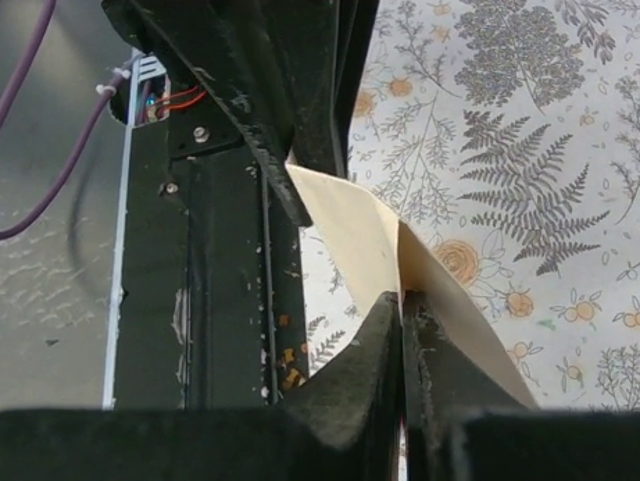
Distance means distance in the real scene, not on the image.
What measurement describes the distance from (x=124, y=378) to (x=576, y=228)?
35.3 centimetres

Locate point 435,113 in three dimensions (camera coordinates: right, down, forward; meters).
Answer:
(0.097, -0.106, 0.493)

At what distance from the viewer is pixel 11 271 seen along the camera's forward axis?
56.1 cm

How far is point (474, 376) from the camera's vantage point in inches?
3.51

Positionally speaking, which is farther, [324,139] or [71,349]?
[71,349]

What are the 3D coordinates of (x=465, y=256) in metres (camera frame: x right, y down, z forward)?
(0.107, 0.012, 0.431)

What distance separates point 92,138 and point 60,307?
6.77 inches

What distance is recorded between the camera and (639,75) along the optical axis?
445 mm

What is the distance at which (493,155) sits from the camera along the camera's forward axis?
1.504 ft

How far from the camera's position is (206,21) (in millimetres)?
146

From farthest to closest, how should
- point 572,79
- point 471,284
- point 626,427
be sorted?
1. point 572,79
2. point 471,284
3. point 626,427

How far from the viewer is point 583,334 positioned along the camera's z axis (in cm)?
38.0

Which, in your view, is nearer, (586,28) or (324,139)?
(324,139)

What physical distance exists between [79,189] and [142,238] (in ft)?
0.316

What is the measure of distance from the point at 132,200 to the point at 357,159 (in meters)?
0.202

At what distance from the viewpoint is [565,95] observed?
1.508 ft

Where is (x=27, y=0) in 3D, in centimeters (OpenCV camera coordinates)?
(-33.4, -27.7, 73.9)

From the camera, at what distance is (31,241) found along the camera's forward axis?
1.870 feet

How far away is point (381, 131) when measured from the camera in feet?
1.650

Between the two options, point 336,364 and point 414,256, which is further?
point 414,256

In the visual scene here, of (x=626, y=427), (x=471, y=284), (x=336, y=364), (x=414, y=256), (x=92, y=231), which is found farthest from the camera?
(x=92, y=231)

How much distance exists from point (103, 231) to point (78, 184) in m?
0.066
